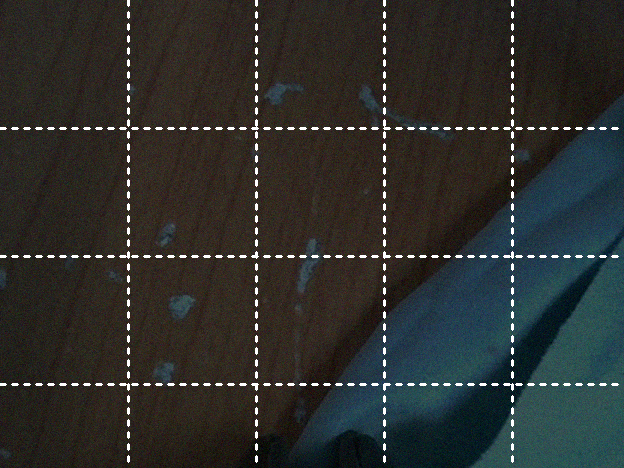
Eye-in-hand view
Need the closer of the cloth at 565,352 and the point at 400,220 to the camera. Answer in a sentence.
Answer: Out of the cloth at 565,352 and the point at 400,220, closest to the camera is the cloth at 565,352.
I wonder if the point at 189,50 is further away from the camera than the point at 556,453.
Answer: Yes.
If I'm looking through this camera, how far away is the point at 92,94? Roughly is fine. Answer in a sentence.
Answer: The camera sees the point at 92,94 at a depth of 11cm.
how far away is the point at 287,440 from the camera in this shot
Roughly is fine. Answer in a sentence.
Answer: The estimated depth of the point at 287,440 from the camera is 10cm.
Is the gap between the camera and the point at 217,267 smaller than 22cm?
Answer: Yes.
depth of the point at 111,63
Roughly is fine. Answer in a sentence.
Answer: The image puts the point at 111,63 at a depth of 11cm.
